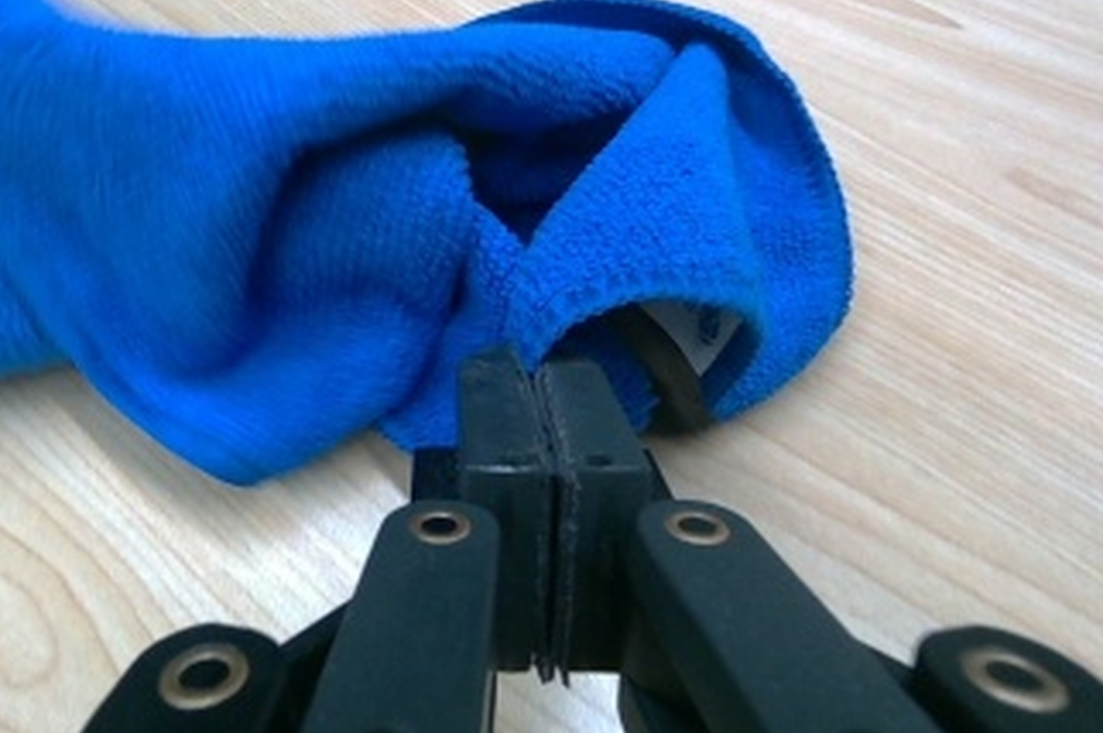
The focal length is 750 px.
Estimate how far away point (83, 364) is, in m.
0.135
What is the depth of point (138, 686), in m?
0.055
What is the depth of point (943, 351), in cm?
15.5
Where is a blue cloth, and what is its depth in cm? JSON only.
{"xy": [248, 220], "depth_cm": 12.1}
